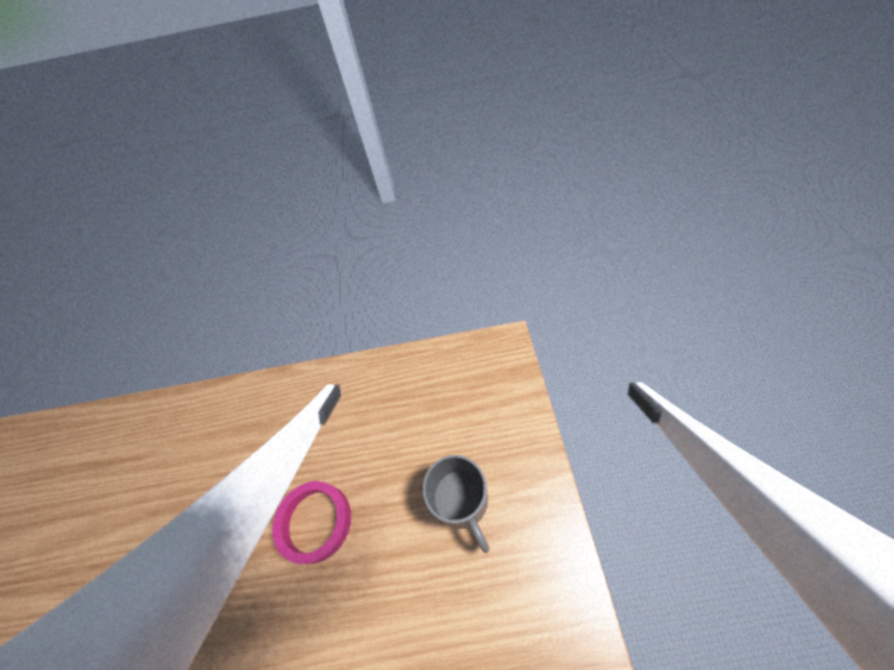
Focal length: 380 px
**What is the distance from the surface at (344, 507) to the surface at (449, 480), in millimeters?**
144 mm

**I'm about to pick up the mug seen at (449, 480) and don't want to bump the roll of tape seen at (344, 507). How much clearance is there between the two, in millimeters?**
115 mm

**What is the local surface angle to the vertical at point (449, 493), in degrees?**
90°

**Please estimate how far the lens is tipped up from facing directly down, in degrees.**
32°

